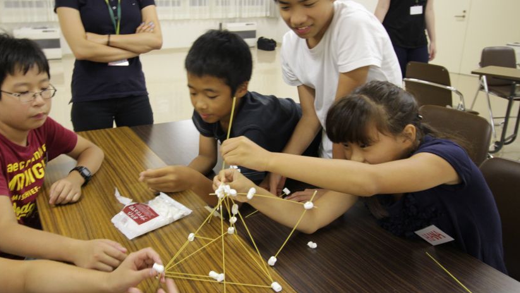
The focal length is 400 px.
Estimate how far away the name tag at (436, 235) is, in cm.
114.4
